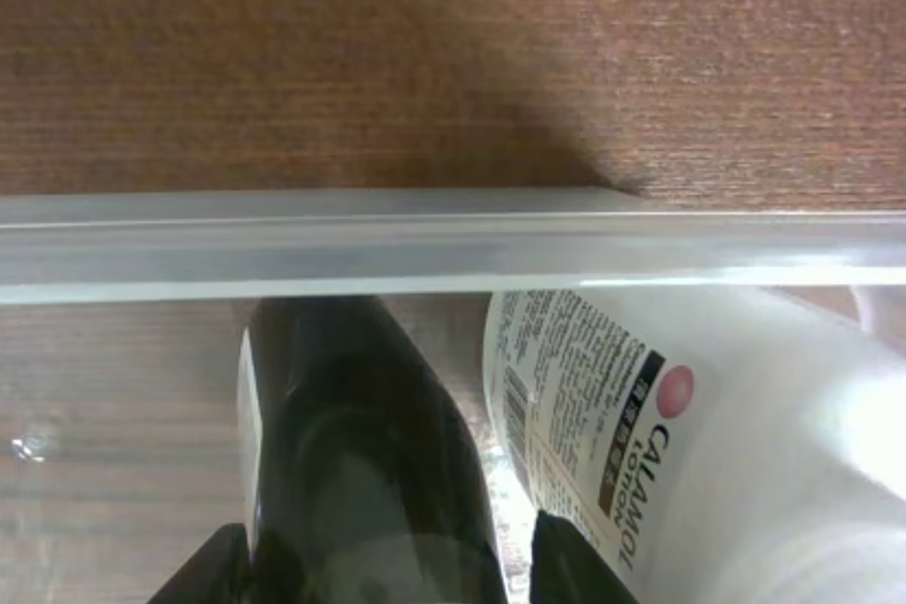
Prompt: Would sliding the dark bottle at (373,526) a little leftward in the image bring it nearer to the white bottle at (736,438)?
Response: no

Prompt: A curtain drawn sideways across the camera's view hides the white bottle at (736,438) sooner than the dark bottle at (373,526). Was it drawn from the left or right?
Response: right

